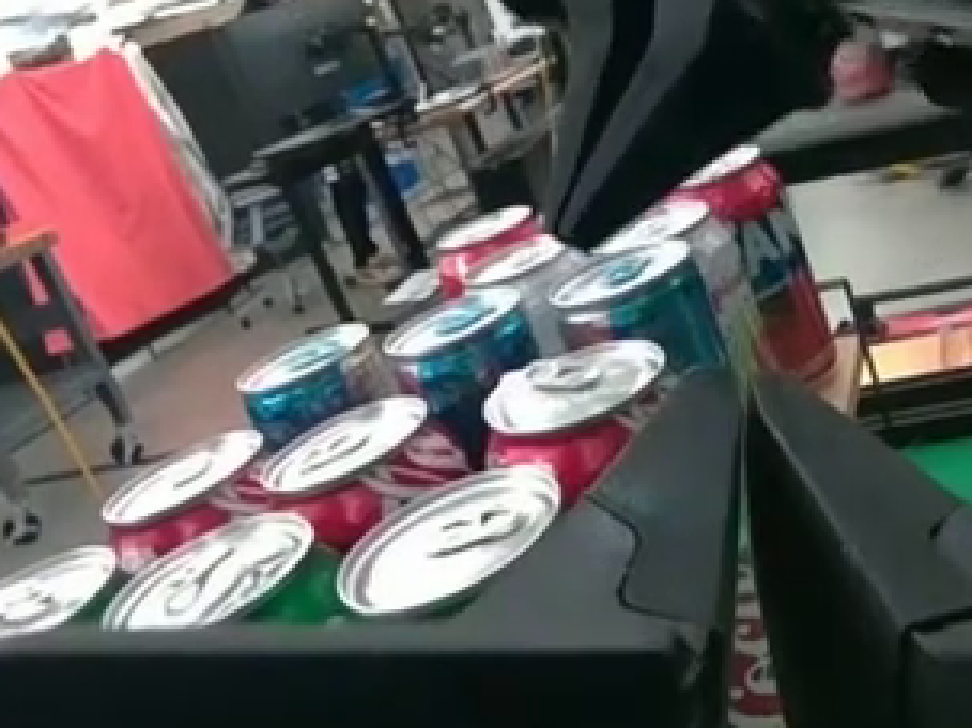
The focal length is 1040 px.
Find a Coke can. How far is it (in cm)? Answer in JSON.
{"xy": [373, 457], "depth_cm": 30.3}
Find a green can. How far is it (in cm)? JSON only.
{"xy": [255, 572], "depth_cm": 24.9}
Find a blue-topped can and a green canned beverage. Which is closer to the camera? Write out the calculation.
Blue-topped can: at (319, 380), depth ~ 37.1 cm
Green canned beverage: at (466, 527), depth ~ 24.5 cm
Depths: 24.5 < 37.1
Closer: green canned beverage
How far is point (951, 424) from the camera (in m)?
0.742
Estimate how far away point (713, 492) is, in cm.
7.5
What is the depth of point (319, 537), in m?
0.294
